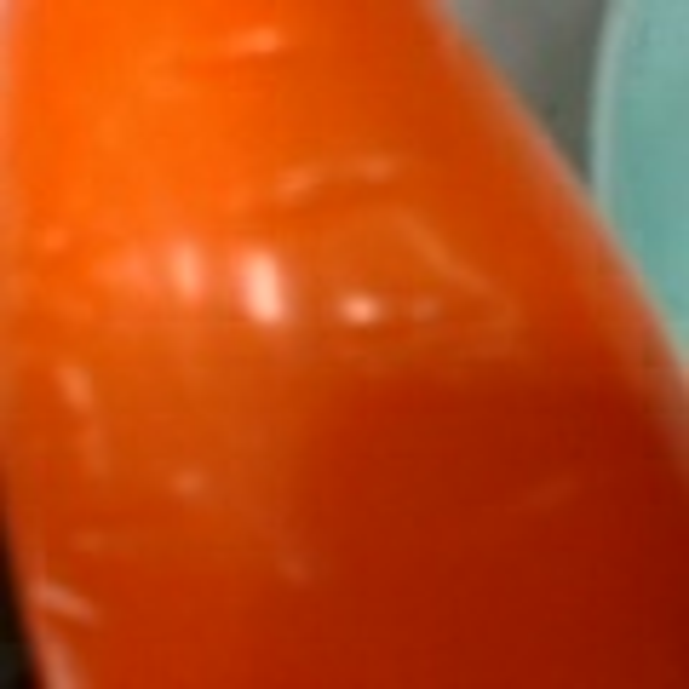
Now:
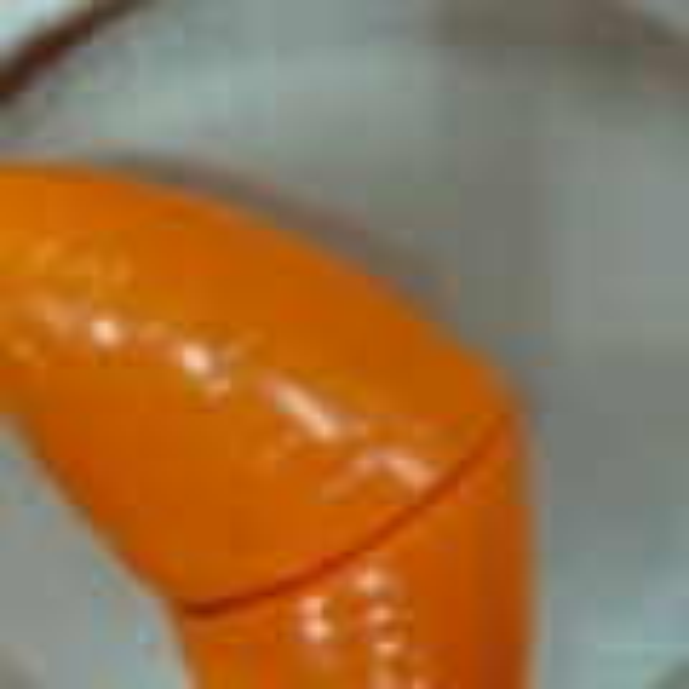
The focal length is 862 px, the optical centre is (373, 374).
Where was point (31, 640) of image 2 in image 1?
out of view
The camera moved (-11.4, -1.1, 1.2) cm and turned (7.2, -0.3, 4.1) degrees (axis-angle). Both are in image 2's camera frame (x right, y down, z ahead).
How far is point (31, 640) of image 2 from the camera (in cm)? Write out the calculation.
Same point in image 1: out of view, so can't triangulate
Depth ≈ 11.1 cm
